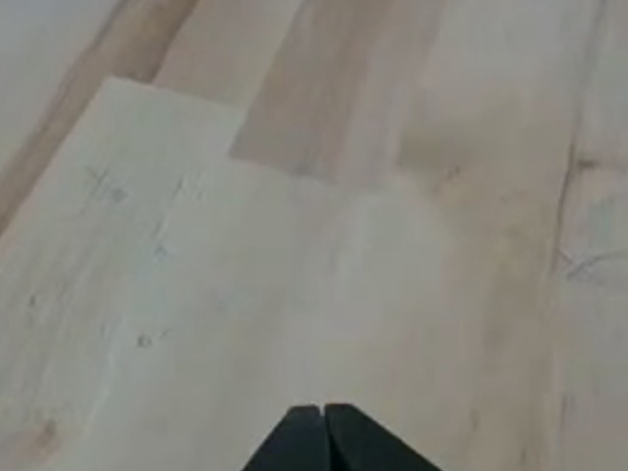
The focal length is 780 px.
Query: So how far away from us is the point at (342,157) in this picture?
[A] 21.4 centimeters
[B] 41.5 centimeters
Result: A
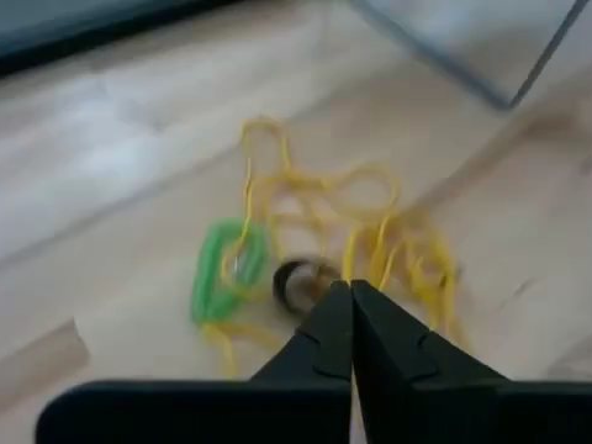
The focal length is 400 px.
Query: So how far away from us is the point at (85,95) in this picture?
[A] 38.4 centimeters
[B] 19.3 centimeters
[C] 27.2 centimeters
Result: C
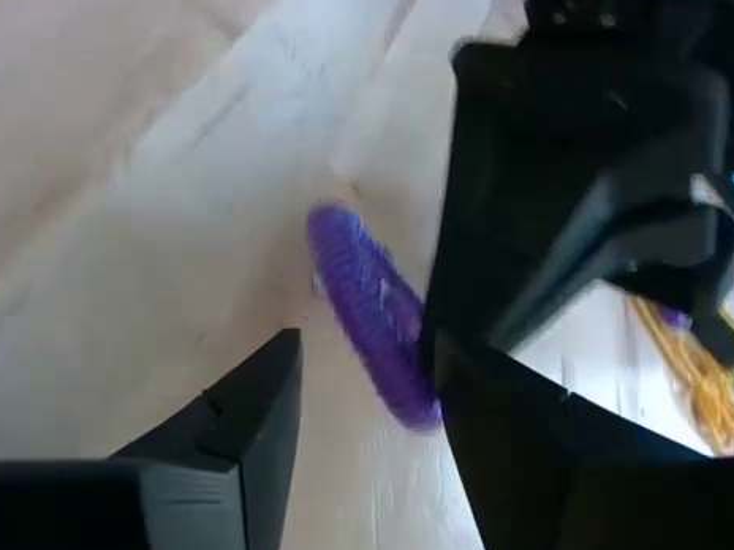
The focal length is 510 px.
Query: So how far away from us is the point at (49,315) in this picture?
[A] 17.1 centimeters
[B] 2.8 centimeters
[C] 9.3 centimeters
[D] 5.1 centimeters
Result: C
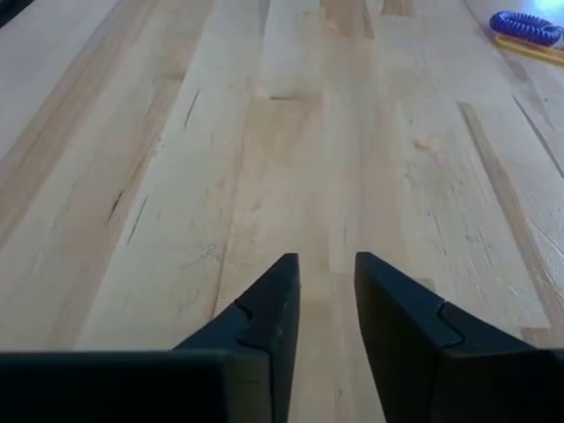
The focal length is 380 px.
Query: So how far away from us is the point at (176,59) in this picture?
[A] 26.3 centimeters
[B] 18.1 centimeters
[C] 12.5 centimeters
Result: A
